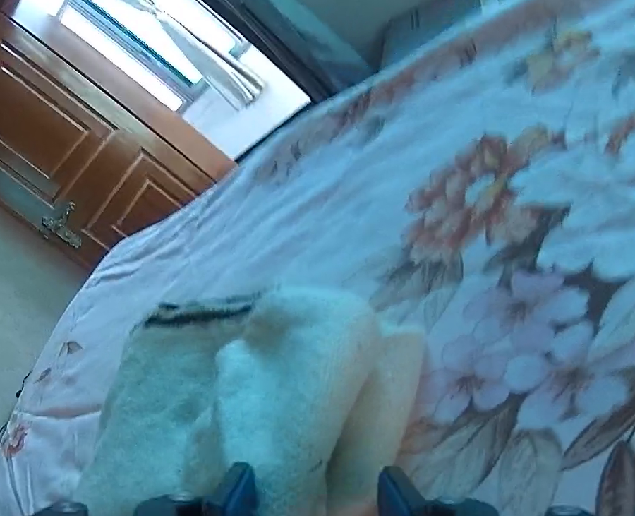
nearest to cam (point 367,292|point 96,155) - point 367,292
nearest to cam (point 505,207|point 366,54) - point 505,207
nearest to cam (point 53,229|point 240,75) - point 53,229
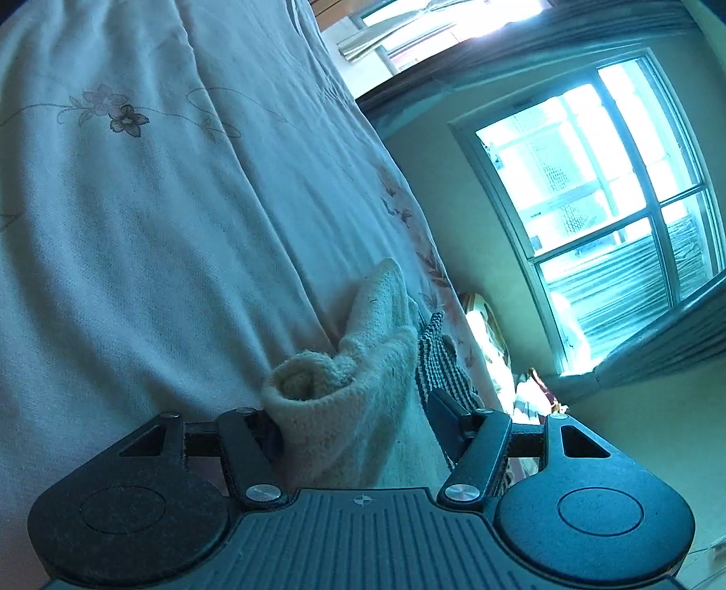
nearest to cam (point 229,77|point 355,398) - point 355,398
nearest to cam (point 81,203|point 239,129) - point 81,203
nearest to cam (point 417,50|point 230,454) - point 230,454
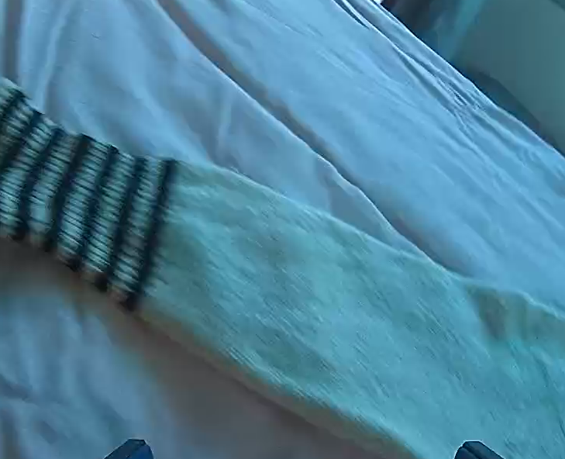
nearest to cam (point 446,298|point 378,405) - point 378,405
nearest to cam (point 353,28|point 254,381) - point 254,381
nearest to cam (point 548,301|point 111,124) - point 111,124
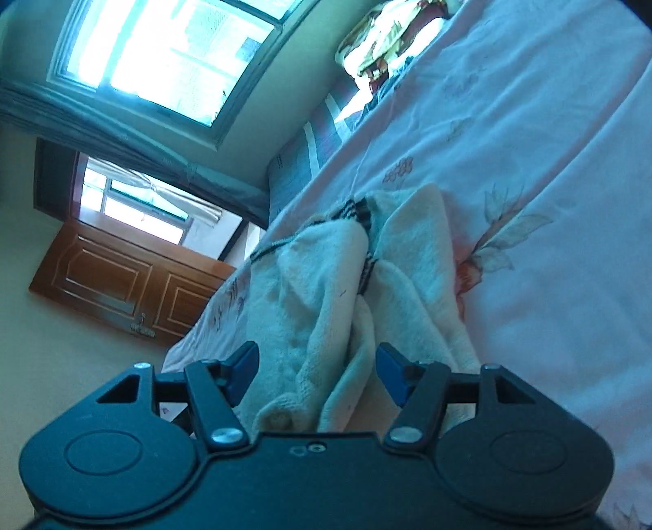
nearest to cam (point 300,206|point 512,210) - point 512,210
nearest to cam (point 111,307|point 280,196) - point 280,196
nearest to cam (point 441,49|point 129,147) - point 441,49
